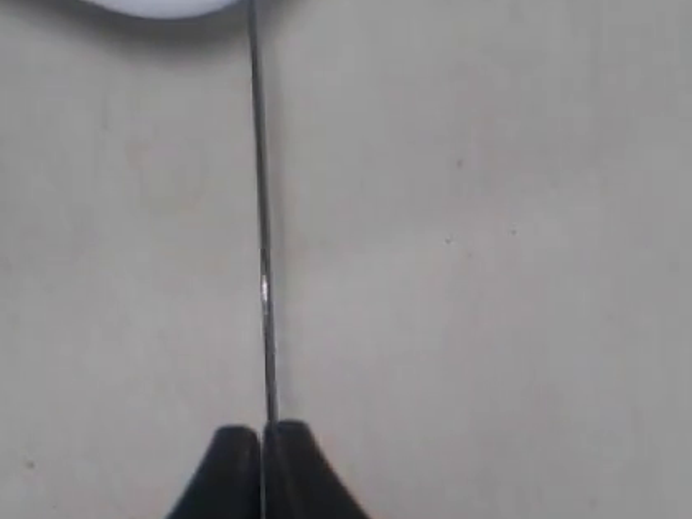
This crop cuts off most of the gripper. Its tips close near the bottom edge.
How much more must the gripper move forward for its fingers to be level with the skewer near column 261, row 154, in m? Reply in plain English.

About 0.075 metres, forward only.

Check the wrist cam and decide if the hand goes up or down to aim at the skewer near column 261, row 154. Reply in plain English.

Move up in the image.

